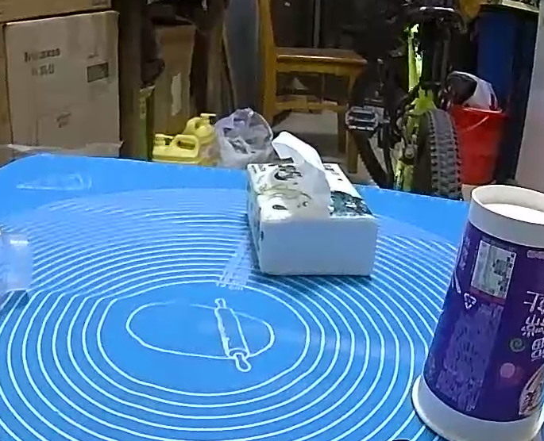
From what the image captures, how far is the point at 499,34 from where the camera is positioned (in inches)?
84.24

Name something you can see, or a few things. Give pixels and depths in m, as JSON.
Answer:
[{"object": "tissue box", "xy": [311, 224], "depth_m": 0.446}]

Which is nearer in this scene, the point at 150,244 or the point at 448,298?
the point at 448,298

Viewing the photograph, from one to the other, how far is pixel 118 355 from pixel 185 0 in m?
1.602

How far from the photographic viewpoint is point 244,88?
7.918 feet

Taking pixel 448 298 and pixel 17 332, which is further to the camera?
pixel 17 332

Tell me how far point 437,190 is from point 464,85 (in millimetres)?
1448

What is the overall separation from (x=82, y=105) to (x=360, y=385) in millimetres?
1129

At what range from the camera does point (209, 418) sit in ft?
0.992

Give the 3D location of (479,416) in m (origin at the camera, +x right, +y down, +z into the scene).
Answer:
(0.110, 0.098, 0.284)

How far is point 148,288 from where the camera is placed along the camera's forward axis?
431 mm

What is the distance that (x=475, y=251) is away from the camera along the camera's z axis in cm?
27.7

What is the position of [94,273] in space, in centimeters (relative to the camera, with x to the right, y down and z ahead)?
(-13.8, 4.0, 44.7)

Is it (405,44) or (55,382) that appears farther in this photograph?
(405,44)

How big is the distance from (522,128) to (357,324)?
1910 mm

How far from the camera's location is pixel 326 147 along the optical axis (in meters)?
2.559

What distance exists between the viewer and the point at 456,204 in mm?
650

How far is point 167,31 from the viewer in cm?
170.2
